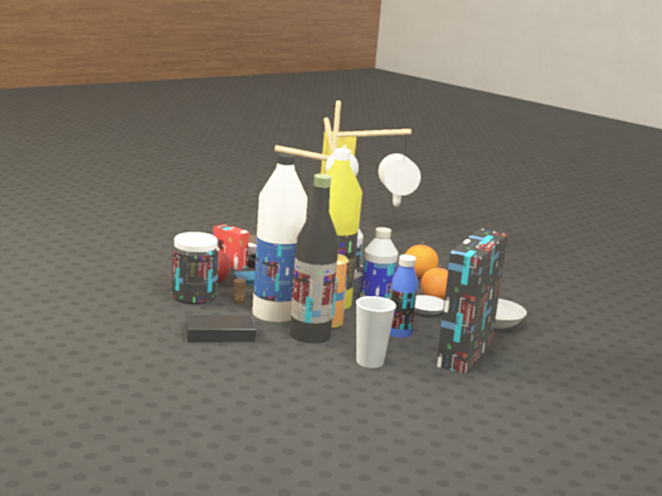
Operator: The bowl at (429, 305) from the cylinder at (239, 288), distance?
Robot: Approximately 38 cm
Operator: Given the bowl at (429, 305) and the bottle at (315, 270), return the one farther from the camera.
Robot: The bowl
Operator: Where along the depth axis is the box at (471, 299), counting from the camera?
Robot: Approximately 165 cm
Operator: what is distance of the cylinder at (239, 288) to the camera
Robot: Approximately 194 cm
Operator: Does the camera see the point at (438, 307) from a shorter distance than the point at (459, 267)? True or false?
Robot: False
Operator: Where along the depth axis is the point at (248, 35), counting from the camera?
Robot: Approximately 468 cm
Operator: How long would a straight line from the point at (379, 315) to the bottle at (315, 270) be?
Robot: Approximately 15 cm
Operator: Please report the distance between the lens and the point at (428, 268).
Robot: Approximately 211 cm
